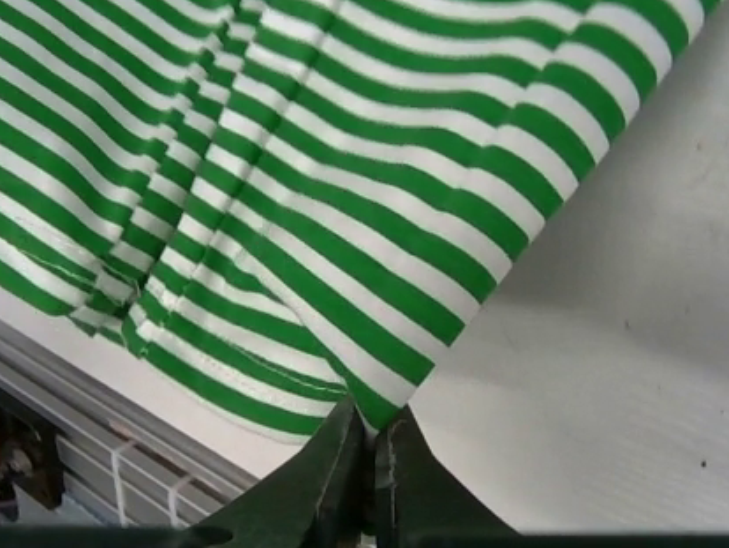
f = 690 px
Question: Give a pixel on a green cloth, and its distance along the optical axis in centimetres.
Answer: (333, 115), 16.1cm

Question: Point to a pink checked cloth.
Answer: The camera can't see the pink checked cloth from here.

